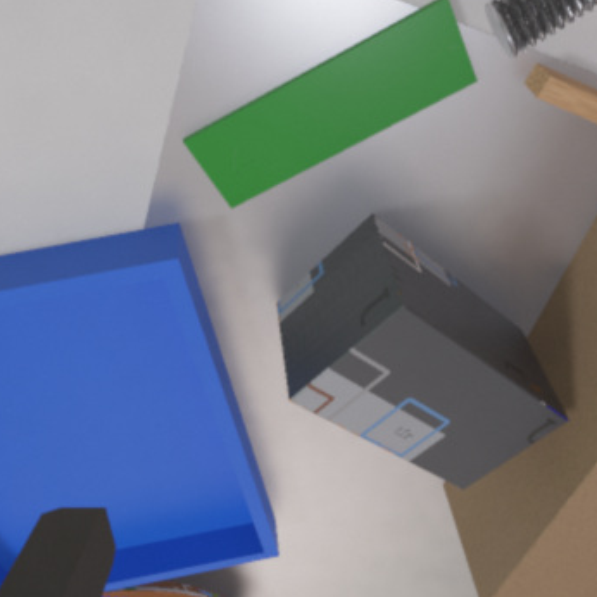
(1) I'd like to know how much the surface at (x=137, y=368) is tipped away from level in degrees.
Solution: 0°
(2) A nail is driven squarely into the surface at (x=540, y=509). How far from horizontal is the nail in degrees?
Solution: 0°
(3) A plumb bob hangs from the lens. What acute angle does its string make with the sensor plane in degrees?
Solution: 50°
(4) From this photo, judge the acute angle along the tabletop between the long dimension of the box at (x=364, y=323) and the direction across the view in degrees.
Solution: 42°
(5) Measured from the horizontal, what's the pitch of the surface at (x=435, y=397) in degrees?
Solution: 0°
